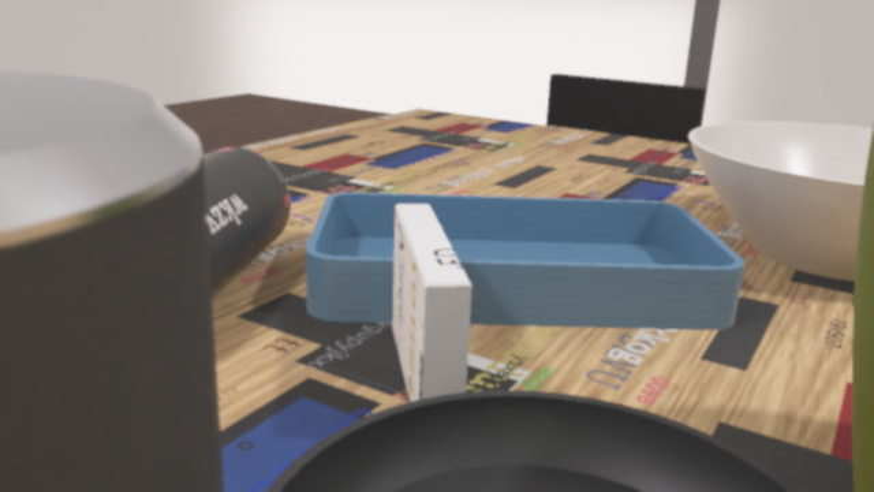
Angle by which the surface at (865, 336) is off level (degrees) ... 81°
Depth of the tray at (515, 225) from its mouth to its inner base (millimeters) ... 23 mm
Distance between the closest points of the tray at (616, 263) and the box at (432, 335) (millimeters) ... 5 mm
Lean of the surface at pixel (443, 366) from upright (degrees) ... 0°
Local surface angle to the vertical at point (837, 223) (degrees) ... 36°
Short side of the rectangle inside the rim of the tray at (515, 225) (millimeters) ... 95 mm
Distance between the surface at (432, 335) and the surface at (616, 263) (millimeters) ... 186 mm
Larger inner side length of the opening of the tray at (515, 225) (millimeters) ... 176 mm
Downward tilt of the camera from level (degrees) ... 19°
